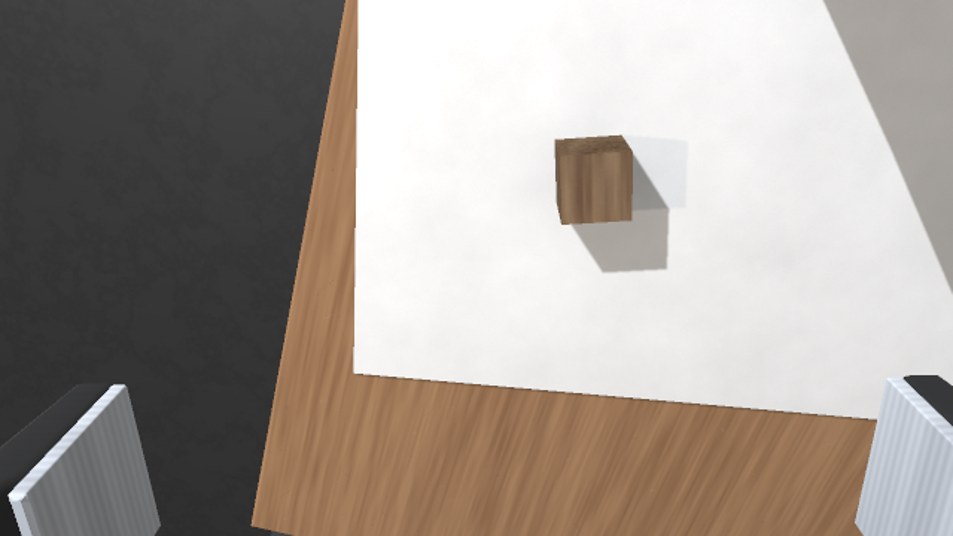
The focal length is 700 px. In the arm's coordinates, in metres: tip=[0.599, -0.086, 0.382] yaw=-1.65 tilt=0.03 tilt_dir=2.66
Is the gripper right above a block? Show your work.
Block: at (593, 179)
Going straight down, the gripper lands at: (502, 77)
Offset right in the picture ≈ 0.046 m
Offset up in the picture ≈ -0.047 m
Picture right, in the arm's axes = (cos(yaw), sin(yaw)) = (cos(-1.65), sin(-1.65)) = (-0.079, -0.997)
Picture up, in the arm's axes = (-sin(yaw), cos(yaw)) = (0.997, -0.079)
Move = offset right × picture right + offset up × picture up = 0.046 × (-0.079, -0.997) + (-0.047) × (0.997, -0.079) = (-0.050, -0.042) m
Goal = tip + move = (0.599, -0.086) + (-0.050, -0.042) = (0.549, -0.128) m
Distance to move = √((-0.050)² + (-0.042)²) = 0.065 m
Lined up (within 0.02 m)? 0.065 ≥ 0.02, so no
